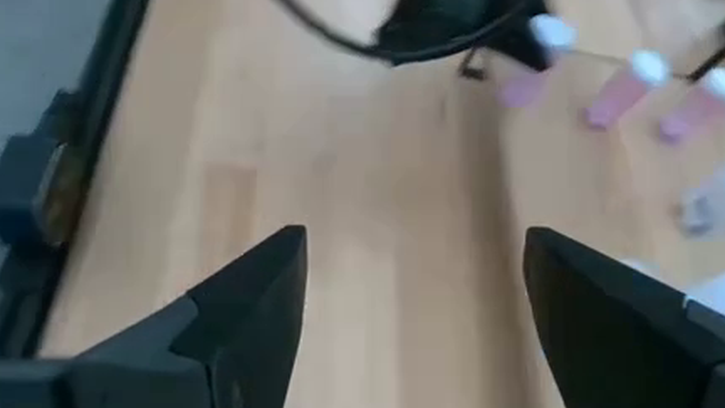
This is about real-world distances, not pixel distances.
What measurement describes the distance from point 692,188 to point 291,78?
1.020 ft

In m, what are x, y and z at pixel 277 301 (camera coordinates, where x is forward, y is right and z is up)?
(0.087, -0.013, -0.015)

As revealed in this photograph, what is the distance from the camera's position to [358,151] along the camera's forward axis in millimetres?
392

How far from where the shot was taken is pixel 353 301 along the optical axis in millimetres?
336

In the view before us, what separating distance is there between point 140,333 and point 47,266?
0.263 m

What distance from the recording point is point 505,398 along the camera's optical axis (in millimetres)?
332

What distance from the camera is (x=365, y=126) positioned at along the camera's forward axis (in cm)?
40.5

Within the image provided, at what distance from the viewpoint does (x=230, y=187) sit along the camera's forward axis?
352 millimetres

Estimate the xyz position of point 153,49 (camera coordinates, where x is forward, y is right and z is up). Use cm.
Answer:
(38.9, -15.2, 11.2)

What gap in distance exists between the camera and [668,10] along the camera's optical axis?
1.994 feet

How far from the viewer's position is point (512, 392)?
33.5 cm

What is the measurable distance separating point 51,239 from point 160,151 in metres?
0.095

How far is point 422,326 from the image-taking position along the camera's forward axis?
340 millimetres

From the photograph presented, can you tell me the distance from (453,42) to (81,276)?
9.22 inches

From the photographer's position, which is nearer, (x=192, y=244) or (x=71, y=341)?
(x=71, y=341)

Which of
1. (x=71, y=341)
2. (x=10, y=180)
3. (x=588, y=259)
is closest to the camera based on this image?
(x=588, y=259)

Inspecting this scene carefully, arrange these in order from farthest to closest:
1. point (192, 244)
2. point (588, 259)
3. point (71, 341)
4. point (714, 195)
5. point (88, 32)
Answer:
1. point (88, 32)
2. point (714, 195)
3. point (192, 244)
4. point (71, 341)
5. point (588, 259)

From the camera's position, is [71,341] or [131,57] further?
[131,57]

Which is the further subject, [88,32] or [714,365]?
[88,32]

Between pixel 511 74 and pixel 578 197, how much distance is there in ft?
0.325

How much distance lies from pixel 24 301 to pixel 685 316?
0.305 metres

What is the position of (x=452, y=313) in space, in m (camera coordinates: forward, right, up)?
(0.351, 0.056, -0.068)

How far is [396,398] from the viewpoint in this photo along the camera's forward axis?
315mm
